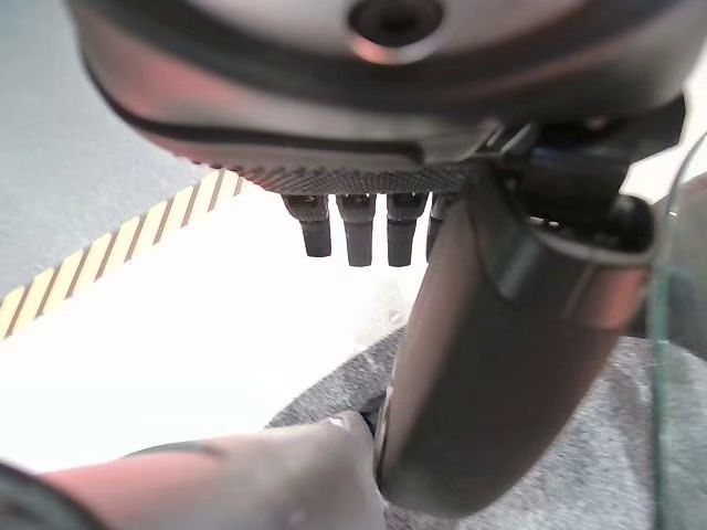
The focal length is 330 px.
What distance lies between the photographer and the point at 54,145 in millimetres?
726

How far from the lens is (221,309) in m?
0.620

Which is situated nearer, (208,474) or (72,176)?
(208,474)

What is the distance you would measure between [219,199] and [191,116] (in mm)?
705

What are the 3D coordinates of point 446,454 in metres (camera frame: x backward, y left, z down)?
(-0.084, -0.019, 0.044)

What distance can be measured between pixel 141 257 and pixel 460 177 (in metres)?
0.749

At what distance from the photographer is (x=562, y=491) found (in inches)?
20.23

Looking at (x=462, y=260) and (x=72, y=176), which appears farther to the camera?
(x=72, y=176)

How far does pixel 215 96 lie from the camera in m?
0.058

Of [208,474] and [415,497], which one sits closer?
[415,497]

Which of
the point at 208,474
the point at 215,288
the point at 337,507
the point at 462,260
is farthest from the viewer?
the point at 215,288

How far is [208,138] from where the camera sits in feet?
0.211

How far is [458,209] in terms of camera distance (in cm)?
7.2

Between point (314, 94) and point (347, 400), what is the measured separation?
560mm

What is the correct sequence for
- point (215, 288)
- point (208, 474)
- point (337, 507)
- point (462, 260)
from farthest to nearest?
point (215, 288), point (337, 507), point (208, 474), point (462, 260)

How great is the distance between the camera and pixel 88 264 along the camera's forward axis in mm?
654

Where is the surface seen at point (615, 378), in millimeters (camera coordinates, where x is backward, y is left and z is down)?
(-566, -412, 169)

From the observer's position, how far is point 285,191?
0.092 meters

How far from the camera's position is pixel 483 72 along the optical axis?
0.054m

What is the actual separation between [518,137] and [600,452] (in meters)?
0.651

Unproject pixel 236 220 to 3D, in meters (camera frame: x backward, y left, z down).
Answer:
(-0.677, 0.272, -0.118)

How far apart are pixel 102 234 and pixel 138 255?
0.321ft

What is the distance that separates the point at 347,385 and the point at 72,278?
57.4 cm
